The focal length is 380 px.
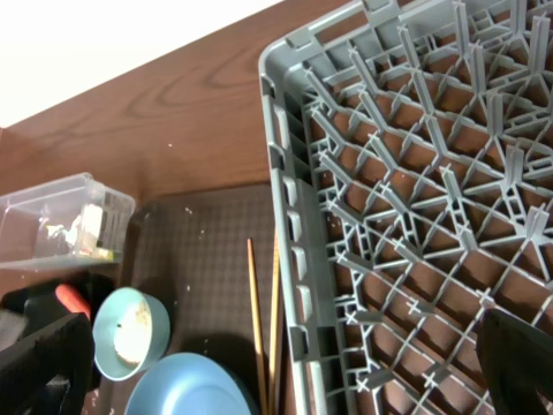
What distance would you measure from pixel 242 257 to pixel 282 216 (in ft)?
0.49

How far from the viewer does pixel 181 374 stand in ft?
1.57

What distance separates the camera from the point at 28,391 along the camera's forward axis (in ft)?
0.24

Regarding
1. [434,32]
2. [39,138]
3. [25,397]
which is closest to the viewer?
[25,397]

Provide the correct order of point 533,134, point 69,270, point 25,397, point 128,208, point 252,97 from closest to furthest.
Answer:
point 25,397
point 533,134
point 252,97
point 128,208
point 69,270

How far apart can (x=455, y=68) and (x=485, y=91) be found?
0.153 feet

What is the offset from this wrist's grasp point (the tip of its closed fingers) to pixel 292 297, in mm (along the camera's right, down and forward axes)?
(12, 49, 251)

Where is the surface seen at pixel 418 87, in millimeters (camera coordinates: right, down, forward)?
(147, -124, 380)

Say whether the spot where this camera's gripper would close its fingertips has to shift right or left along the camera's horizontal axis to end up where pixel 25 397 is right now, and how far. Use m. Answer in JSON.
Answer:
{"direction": "left", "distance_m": 0.050}

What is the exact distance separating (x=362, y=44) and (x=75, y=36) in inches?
21.83

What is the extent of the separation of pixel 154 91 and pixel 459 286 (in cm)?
61.6

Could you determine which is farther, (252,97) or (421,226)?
(252,97)

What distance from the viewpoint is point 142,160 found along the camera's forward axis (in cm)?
67.4

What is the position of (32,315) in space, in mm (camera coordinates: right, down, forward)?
(-454, 201, 706)

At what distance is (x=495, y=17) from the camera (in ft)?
1.31

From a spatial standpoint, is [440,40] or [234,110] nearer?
[440,40]

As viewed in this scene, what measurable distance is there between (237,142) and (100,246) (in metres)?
0.26

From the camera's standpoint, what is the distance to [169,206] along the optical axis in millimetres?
600

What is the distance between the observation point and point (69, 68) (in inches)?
30.92

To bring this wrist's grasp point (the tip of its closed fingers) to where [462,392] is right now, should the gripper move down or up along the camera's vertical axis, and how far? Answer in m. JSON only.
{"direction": "down", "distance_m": 0.133}

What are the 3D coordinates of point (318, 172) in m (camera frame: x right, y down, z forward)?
(0.052, -0.044, 0.464)

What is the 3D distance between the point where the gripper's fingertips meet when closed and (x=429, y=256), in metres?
0.32

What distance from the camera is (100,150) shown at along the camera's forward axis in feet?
2.46

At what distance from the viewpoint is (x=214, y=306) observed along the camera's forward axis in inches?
19.78

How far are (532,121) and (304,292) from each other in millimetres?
276

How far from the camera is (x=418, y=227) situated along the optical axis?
387mm

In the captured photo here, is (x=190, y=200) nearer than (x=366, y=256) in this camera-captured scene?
No
